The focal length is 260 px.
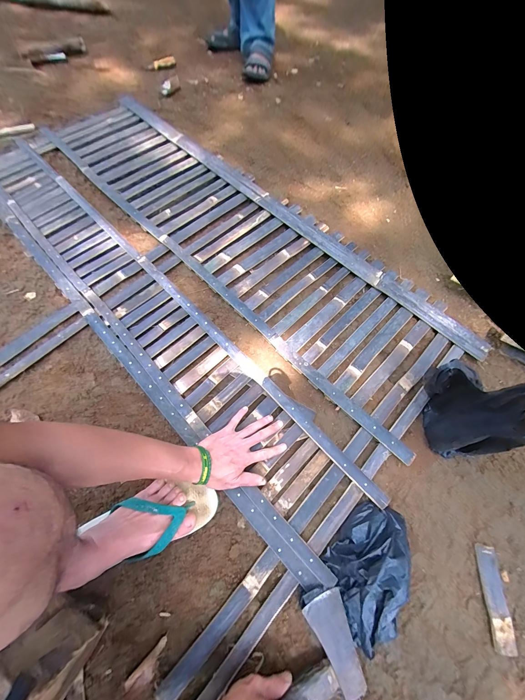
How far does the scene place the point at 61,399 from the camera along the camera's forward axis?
0.57 metres

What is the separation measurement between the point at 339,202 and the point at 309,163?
8.77 inches

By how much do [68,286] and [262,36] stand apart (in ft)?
4.27

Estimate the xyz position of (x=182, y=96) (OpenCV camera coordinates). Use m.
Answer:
(-0.320, -1.017, 1.024)

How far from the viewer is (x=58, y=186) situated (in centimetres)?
82.0

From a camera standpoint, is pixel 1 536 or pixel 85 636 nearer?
pixel 1 536

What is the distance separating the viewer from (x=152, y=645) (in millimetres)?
411

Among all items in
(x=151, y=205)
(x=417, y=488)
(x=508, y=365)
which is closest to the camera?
(x=417, y=488)

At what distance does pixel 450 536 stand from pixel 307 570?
273mm

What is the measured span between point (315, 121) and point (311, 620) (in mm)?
1504

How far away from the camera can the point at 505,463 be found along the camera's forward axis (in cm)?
51.9

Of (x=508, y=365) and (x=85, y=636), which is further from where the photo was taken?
(x=508, y=365)

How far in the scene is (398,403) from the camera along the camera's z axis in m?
0.56

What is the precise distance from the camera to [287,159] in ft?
3.00

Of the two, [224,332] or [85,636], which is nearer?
[85,636]

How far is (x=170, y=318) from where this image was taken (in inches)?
24.82

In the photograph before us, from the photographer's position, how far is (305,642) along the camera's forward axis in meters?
0.41

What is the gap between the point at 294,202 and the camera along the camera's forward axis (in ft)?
2.66

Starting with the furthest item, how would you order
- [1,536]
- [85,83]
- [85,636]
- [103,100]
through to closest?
[85,83] → [103,100] → [85,636] → [1,536]

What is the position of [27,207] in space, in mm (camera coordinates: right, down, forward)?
(-737, -445, 800)

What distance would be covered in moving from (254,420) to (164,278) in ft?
1.40

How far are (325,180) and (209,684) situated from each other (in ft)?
4.02

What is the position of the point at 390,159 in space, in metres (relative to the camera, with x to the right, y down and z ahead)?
(0.477, -0.708, 0.951)
